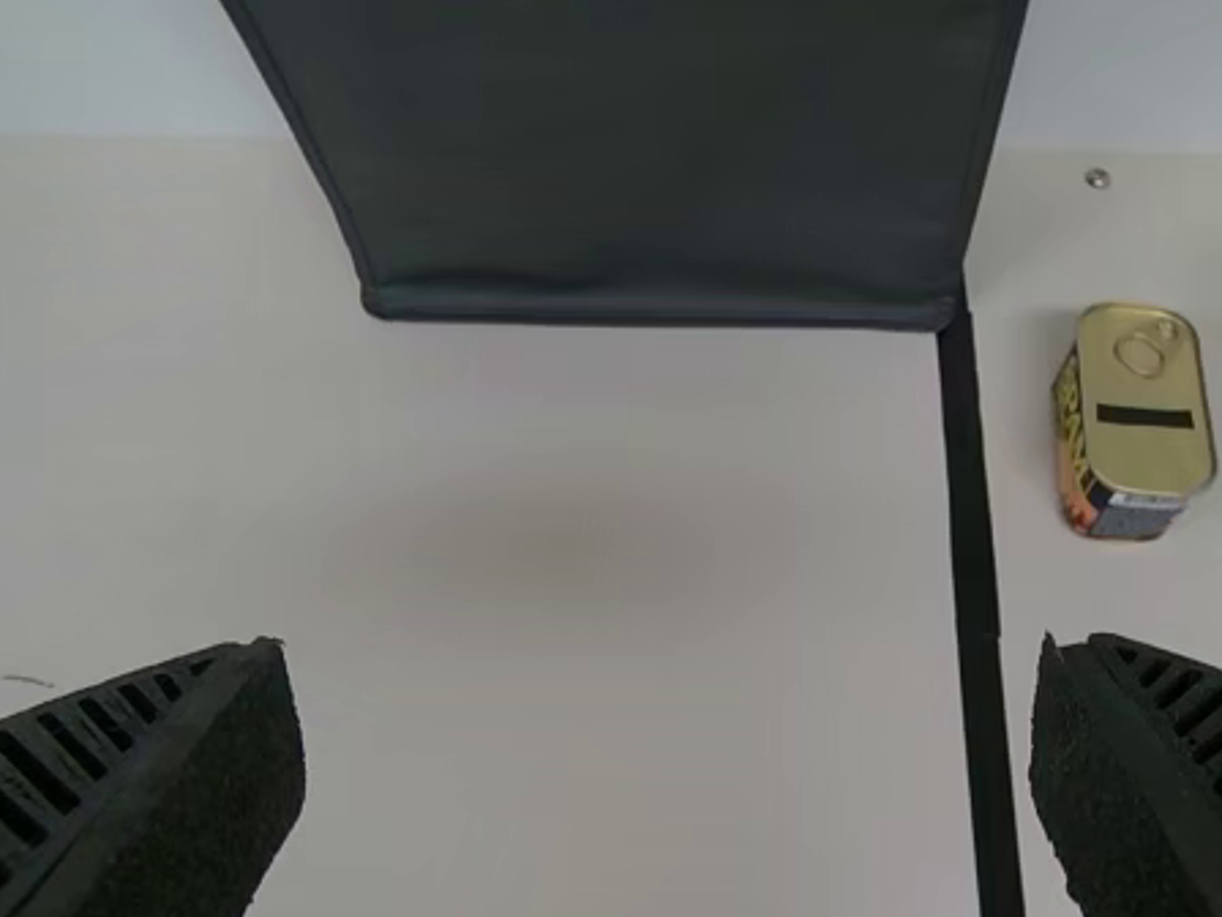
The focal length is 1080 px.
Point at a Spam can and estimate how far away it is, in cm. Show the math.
Location: (1127, 394)
Endpoints: (1127, 305), (1141, 539)
Size in pixels = sqrt((1141 - 1127)^2 + (539 - 305)^2) = 234 px
Real size: about 11.0 cm
Distance from the camera = focal length * real size / size in pixels = 1080 * 11.0 / 234 = 50.8 cm
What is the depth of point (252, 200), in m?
0.577
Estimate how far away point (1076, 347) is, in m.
0.488
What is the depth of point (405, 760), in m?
0.446
